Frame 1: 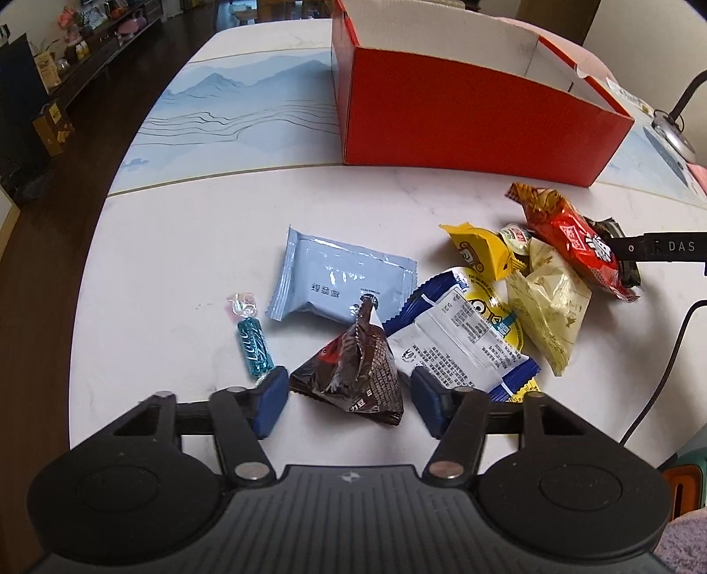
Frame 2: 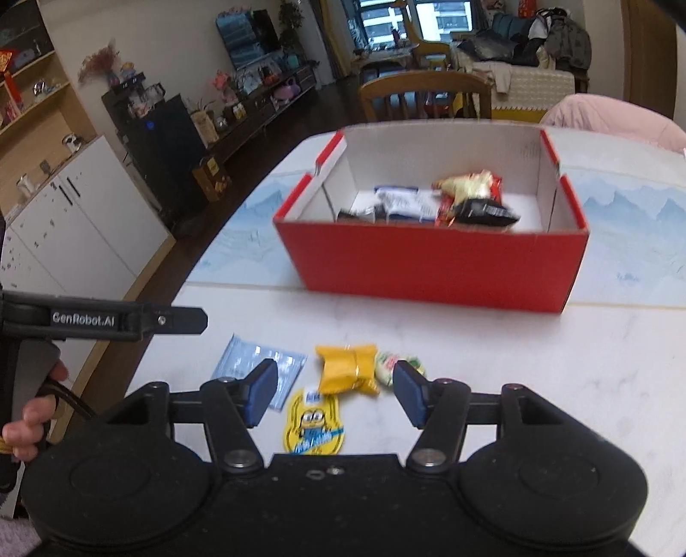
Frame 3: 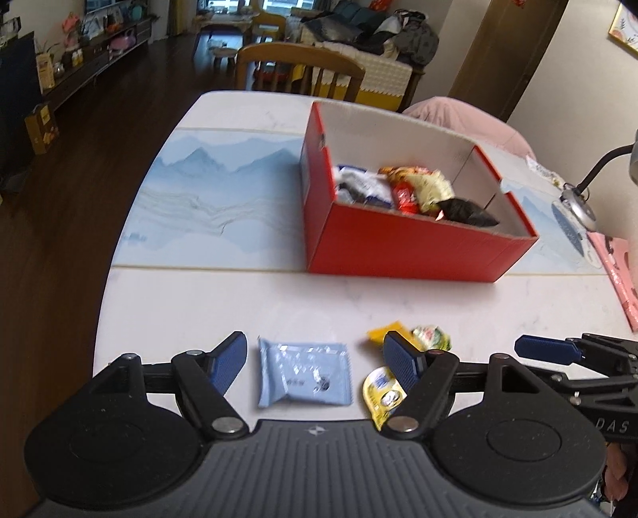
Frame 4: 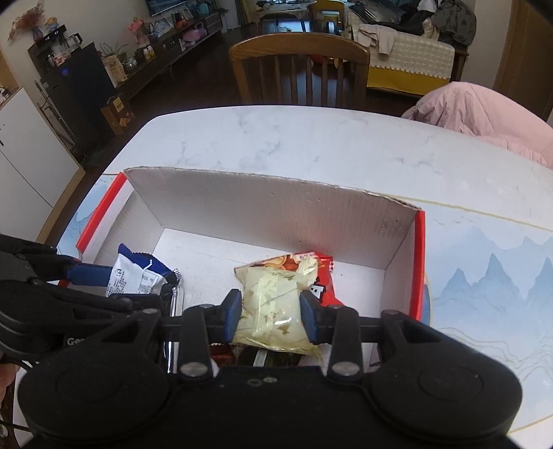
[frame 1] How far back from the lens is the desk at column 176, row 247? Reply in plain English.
The desk at column 176, row 247 is at a depth of 215 millimeters.
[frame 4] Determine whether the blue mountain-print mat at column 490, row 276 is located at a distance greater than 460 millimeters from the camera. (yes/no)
No
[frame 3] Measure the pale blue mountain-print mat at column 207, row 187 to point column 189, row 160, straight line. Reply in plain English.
The actual distance between the pale blue mountain-print mat at column 207, row 187 and point column 189, row 160 is close to 71 millimeters.
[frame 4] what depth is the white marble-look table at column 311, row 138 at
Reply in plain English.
The distance from the camera to the white marble-look table at column 311, row 138 is 372 millimeters.
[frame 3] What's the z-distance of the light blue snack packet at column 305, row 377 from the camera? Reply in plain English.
The camera depth at the light blue snack packet at column 305, row 377 is 239 millimeters.
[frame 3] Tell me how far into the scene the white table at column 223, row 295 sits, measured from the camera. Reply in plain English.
Measured from the camera, the white table at column 223, row 295 is 288 millimeters away.
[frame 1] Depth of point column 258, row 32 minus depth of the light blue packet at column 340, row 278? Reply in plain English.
Point column 258, row 32 is more remote from the camera than the light blue packet at column 340, row 278 by 240 millimeters.
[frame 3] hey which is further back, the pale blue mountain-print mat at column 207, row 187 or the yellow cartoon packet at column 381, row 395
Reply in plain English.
Looking at the pale blue mountain-print mat at column 207, row 187 and the yellow cartoon packet at column 381, row 395, the one further back is the pale blue mountain-print mat.
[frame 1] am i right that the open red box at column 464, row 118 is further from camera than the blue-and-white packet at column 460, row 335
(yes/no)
Yes
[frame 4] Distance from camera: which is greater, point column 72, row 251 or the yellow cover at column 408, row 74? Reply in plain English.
Of point column 72, row 251 and the yellow cover at column 408, row 74, the one farther from the camera is the yellow cover at column 408, row 74.
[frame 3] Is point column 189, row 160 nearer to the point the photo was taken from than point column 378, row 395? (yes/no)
No
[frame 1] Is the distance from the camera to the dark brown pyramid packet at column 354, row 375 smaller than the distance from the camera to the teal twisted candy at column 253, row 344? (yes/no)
Yes
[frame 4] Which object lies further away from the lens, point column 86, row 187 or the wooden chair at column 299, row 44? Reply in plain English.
Of point column 86, row 187 and the wooden chair at column 299, row 44, the one farther from the camera is point column 86, row 187.
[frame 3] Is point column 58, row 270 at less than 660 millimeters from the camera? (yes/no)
No
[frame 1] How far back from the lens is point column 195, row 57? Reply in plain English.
The distance from the camera to point column 195, row 57 is 375 millimeters.
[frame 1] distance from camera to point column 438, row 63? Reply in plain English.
The depth of point column 438, row 63 is 173 millimeters.
